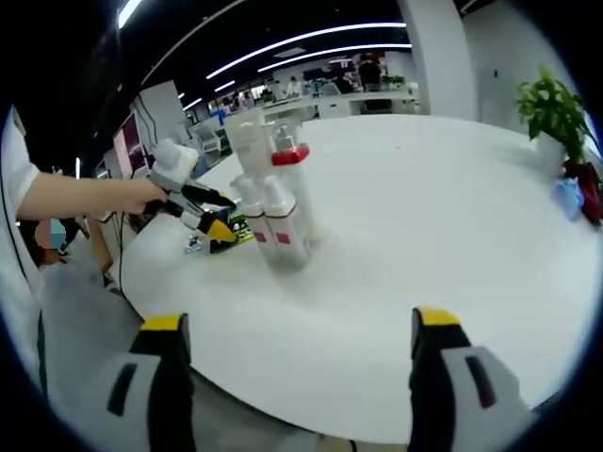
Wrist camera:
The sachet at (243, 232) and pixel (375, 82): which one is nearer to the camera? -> the sachet at (243, 232)
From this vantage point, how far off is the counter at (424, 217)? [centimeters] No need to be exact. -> approximately 25 centimeters
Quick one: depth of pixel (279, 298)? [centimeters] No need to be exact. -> approximately 21 centimeters
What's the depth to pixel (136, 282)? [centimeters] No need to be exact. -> approximately 30 centimeters
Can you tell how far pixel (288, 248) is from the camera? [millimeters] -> approximately 222 millimeters
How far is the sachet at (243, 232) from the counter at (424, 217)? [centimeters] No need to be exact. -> approximately 29 centimeters
